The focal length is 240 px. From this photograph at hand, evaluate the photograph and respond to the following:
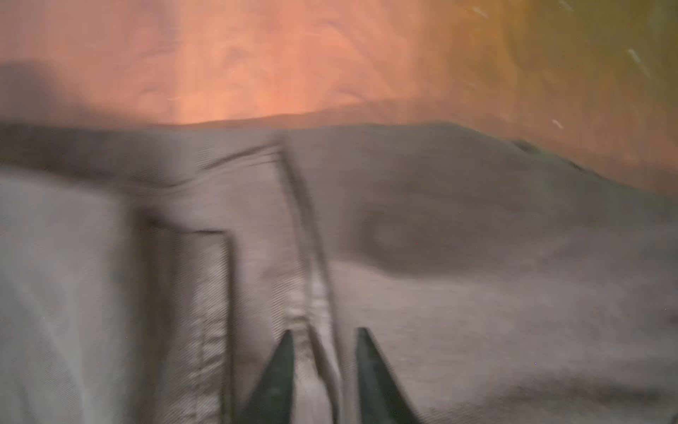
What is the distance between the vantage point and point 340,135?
148mm

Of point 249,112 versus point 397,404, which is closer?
point 397,404

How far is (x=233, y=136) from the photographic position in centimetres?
15.7

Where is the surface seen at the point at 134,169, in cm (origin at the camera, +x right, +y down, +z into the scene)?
(-13.4, -2.4, 16.5)

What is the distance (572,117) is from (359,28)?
13.0 cm

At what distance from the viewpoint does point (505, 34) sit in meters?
0.133

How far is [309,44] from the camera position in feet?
0.485

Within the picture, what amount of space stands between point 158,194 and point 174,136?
3.9 centimetres

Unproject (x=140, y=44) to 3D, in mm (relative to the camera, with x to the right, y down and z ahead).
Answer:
(-128, -105, 163)

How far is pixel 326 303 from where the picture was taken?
0.499 feet

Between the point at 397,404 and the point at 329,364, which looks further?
the point at 329,364

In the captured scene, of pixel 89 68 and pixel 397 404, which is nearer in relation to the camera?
pixel 397 404

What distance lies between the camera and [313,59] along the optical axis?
0.486 feet

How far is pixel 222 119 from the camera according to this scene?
0.517ft

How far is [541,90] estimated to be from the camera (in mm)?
133

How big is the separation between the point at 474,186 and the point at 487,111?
4.1cm

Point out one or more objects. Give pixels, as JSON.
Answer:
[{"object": "cloth", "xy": [477, 257]}]

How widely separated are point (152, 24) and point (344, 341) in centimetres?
23.6
